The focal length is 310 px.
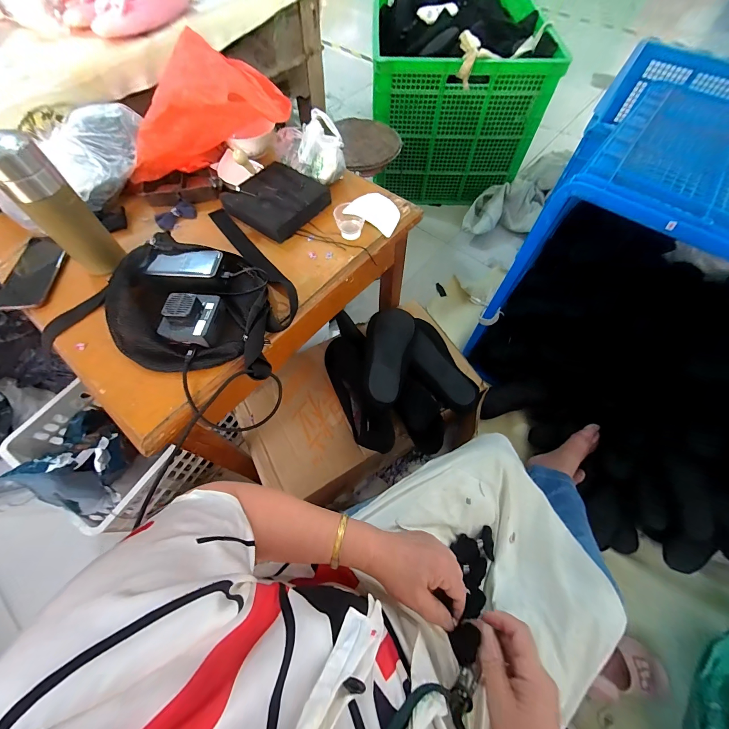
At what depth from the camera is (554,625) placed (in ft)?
1.49

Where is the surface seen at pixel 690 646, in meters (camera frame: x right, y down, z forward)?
(0.733, 0.634, 0.706)

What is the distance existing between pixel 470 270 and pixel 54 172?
4.001 ft

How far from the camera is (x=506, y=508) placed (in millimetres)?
533

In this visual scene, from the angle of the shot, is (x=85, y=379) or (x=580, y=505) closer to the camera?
(x=85, y=379)

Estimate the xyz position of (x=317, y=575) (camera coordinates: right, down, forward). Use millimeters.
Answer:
(-62, 279, 416)

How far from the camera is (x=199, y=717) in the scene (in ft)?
0.48

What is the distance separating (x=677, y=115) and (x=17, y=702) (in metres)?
1.17

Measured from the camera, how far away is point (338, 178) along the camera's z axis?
659 mm

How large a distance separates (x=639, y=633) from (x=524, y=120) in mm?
1640

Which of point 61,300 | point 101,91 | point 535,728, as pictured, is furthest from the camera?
point 101,91

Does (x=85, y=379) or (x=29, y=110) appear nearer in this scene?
(x=85, y=379)

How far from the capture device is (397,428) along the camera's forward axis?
0.72 metres

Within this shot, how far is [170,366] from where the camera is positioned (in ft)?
1.48

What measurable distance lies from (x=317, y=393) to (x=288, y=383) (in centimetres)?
7.1

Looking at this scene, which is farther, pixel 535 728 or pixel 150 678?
pixel 535 728

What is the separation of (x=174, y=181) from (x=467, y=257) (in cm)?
109.8

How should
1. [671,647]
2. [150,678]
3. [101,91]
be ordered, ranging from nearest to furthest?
[150,678] < [101,91] < [671,647]

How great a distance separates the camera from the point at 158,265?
48.5 centimetres

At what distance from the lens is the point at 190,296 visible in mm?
460

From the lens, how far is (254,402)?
735mm

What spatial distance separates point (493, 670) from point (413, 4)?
201.6 centimetres

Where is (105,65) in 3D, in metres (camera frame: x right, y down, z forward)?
(-0.519, -0.599, 0.631)
